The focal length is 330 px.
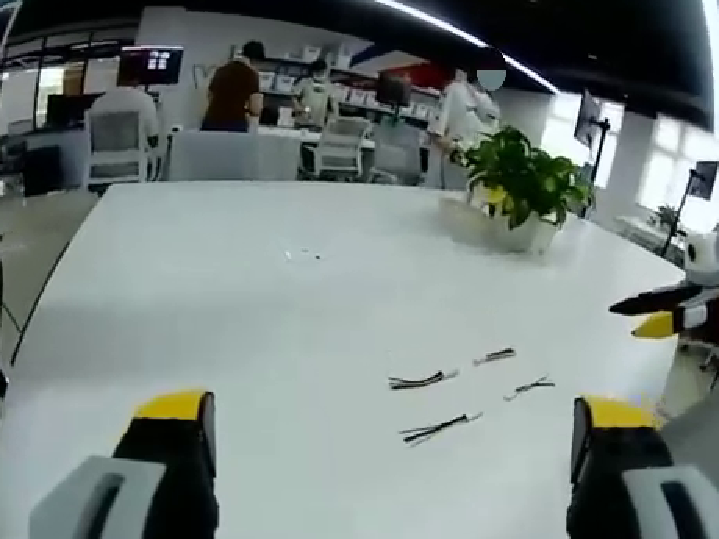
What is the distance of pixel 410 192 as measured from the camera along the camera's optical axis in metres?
1.277

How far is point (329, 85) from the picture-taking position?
4.039 meters

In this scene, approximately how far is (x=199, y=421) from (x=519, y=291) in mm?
651

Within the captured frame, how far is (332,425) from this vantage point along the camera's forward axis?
0.293 metres

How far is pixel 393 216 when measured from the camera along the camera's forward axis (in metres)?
0.954

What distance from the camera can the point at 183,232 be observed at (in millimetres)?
615

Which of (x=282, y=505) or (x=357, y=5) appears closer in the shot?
(x=282, y=505)

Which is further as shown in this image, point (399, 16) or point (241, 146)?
point (399, 16)

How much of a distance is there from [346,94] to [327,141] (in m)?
2.895

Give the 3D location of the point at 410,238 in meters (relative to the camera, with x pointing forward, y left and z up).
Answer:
(0.801, -0.124, 0.076)

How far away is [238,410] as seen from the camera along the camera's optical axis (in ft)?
0.942

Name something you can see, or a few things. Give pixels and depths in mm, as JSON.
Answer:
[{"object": "big white table", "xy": [216, 311], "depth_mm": 416}]

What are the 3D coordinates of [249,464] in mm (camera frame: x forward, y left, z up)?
(235, 98, -166)

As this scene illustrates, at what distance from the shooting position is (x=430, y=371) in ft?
1.258

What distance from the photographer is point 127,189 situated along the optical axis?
797 mm

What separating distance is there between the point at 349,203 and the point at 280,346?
0.680 m

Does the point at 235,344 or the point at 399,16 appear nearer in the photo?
the point at 235,344

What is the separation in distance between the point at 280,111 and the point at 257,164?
14.621 ft
